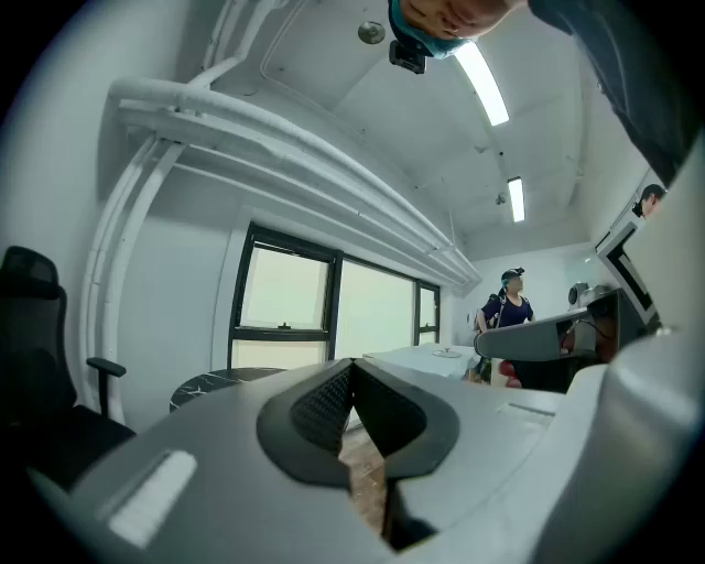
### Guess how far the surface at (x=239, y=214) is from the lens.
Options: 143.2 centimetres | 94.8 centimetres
94.8 centimetres

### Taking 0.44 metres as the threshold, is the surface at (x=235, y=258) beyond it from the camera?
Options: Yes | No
Yes

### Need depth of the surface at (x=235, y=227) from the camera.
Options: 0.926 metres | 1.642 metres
0.926 metres

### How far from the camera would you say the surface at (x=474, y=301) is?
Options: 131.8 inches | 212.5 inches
131.8 inches

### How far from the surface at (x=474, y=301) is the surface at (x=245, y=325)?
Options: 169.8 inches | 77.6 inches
169.8 inches

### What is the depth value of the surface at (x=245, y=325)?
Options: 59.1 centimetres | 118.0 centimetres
118.0 centimetres

